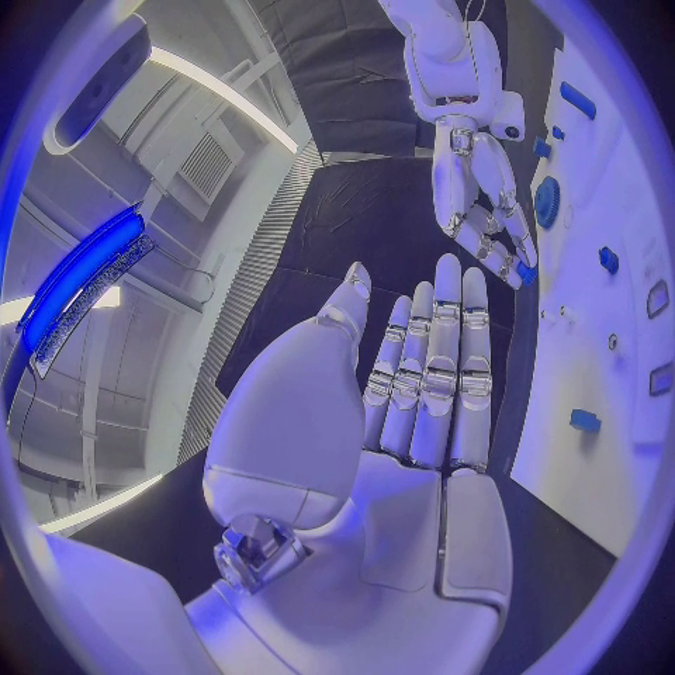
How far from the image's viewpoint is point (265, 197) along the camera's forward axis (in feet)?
5.20

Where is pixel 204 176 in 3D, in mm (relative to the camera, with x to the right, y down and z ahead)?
(-1502, -1427, 1512)

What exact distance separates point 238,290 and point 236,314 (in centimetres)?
18.1

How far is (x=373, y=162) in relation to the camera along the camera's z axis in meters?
1.06

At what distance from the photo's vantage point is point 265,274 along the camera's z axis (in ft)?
4.24

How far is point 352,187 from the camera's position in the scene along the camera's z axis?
1.10 metres

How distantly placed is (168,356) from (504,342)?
105.63 inches

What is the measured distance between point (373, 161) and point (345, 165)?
0.777 feet

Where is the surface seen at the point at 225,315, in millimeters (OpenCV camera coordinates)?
(-921, -146, 1376)

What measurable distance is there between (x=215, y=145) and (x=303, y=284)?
6.279 feet

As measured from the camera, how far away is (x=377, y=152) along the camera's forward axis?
0.98 meters

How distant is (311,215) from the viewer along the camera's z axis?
123.2 centimetres

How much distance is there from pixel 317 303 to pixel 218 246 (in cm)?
143.5

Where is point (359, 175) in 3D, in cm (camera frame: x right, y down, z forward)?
(11.8, -86.1, 109.7)

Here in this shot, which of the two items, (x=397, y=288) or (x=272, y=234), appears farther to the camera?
(x=272, y=234)

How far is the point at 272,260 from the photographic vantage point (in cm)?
130.2

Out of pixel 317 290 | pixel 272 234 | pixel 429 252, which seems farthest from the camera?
pixel 272 234

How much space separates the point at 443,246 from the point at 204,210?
2356mm

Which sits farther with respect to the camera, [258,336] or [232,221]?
[232,221]

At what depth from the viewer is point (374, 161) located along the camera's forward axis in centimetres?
106.0

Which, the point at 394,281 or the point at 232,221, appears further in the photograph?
the point at 232,221

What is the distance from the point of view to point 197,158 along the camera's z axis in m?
1.37

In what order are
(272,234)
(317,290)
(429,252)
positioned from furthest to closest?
(272,234) → (317,290) → (429,252)
